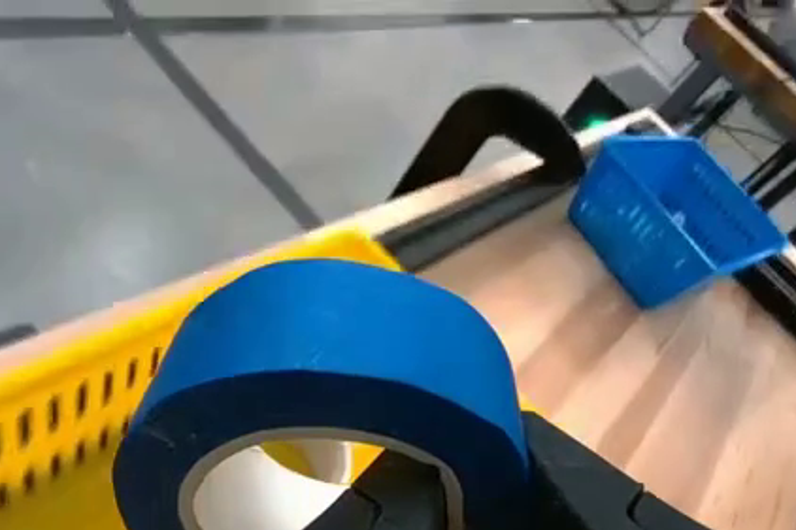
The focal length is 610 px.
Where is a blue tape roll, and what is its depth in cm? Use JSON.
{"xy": [329, 347], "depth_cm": 7.7}
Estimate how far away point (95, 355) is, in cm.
14.2
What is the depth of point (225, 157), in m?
1.583
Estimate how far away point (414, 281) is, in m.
0.093
